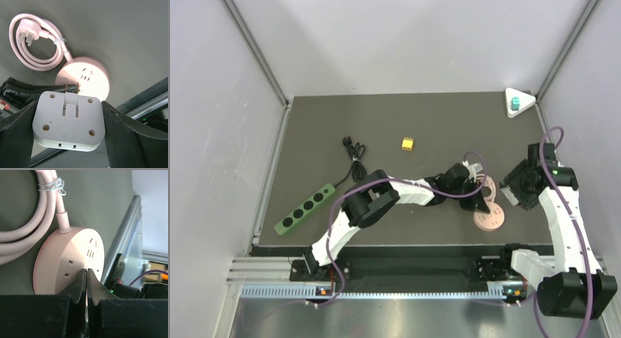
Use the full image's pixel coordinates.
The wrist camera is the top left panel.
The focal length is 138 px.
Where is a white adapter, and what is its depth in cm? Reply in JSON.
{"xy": [70, 104], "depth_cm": 13.6}
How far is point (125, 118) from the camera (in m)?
0.10
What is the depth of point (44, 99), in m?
0.14
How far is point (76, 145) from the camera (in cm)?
11.3
